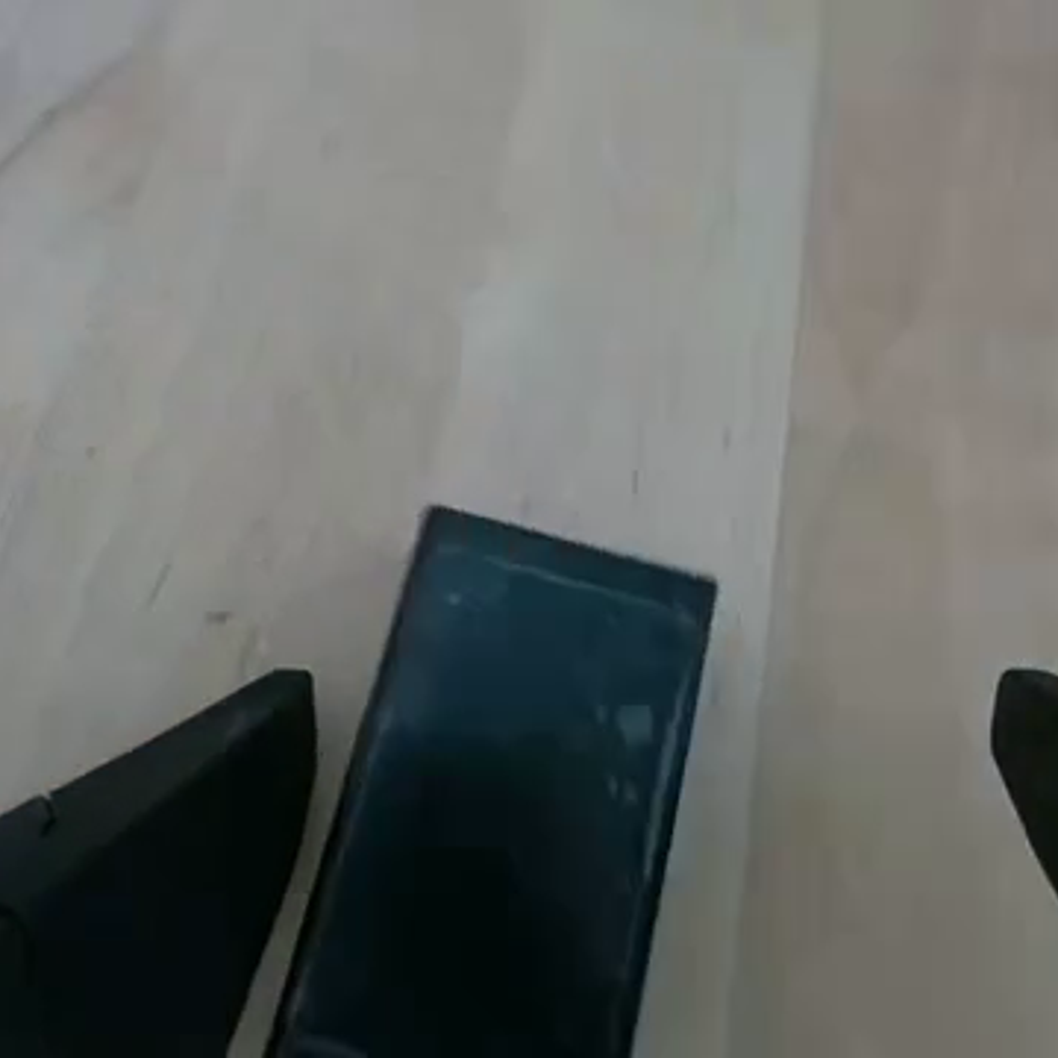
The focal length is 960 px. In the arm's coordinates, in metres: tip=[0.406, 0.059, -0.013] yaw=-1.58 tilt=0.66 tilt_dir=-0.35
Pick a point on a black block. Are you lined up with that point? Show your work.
Black block: at (512, 780)
Where the gripper would land, going straight down: (651, 704)
Gap right in the image ≈ -0.021 m
Gap up in the image ≈ -0.009 m
Image right, in the arm's axes = (cos(yaw), sin(yaw)) = (cos(-1.58), sin(-1.58)) = (-0.009, -1.000)
Image up, in the arm's axes = (-sin(yaw), cos(yaw)) = (1.000, -0.009)
Move = gap right × image right + gap up × image up = -0.021 × (-0.009, -1.000) + (-0.009) × (1.000, -0.009) = (-0.009, 0.021) m
New position = tip + move = (0.406, 0.059) + (-0.009, 0.021) = (0.397, 0.080) m
Length of the move = √((-0.009)² + 0.021²) = 0.023 m
Lined up (within 0.02 m)? 0.023 ≥ 0.02, so no
